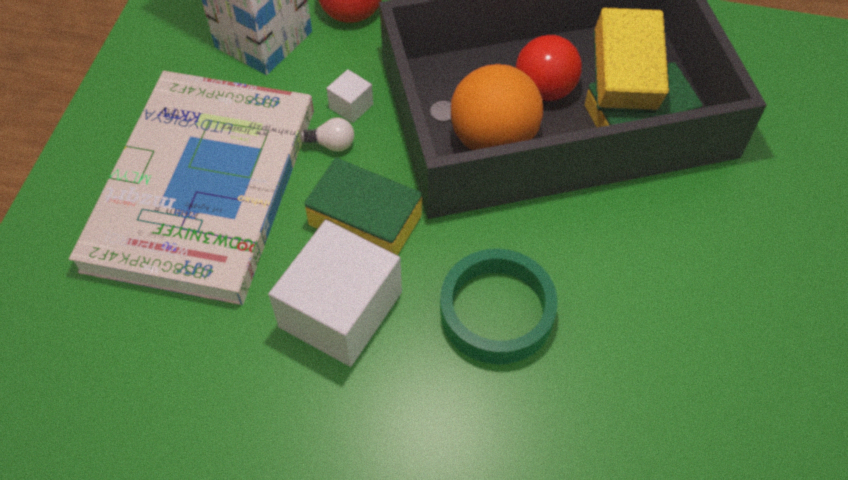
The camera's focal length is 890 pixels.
What distance separates the box seen at (337, 292) from the sponge seen at (365, 205)?
[a] 2.2 inches
[b] 4.0 inches
[c] 1.2 inches
Answer:
[b]
Is the point at (308, 301) more than 50 inches from where the picture was taken?
[a] No
[b] Yes
Answer:
[a]
Tell me how far into the scene the box seen at (337, 292) sits, measured from the camera.
[a] 27.0 inches
[b] 13.9 inches
Answer:
[a]
